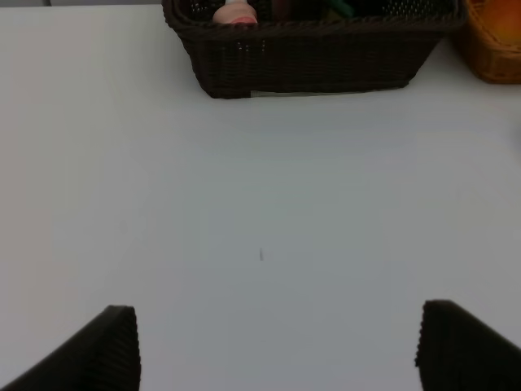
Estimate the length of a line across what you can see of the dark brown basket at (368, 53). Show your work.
Physical span ≈ 25.3 cm
Opposite edges: (186, 49), (431, 49)
Apparent span = 431 - 186 = 245 px
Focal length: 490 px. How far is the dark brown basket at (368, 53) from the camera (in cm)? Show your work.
Depth = focal length · physical span / apparent span = 490 · 25.3 / 245 = 50.6 cm
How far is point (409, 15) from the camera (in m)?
0.573
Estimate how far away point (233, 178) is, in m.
0.494
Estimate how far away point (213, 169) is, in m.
0.500
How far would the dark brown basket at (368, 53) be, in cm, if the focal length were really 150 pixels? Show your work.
Depth = focal length · physical span / apparent span = 150 · 25.3 / 245 = 15.5 cm
